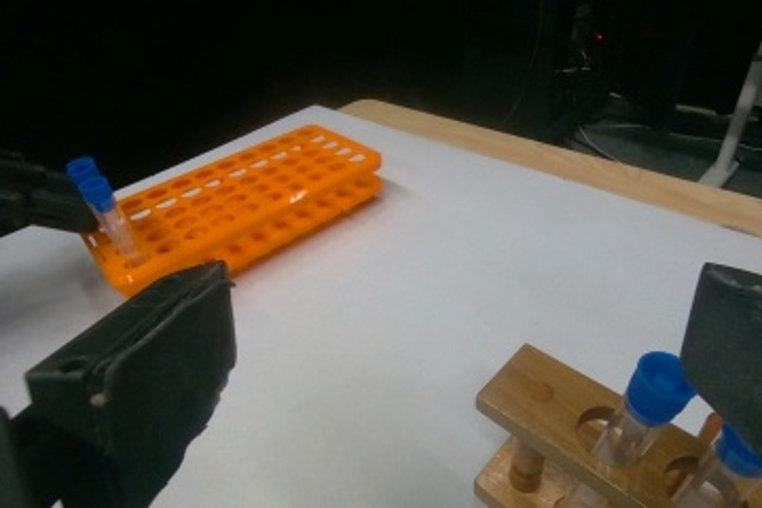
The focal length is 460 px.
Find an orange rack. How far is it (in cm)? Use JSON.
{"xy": [233, 208], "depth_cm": 37.6}
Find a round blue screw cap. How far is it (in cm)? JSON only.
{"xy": [94, 187], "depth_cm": 28.8}
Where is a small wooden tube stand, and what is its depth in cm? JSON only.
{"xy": [549, 405], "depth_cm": 16.9}
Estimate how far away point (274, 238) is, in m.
0.39
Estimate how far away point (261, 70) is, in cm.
127.1
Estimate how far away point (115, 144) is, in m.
0.99
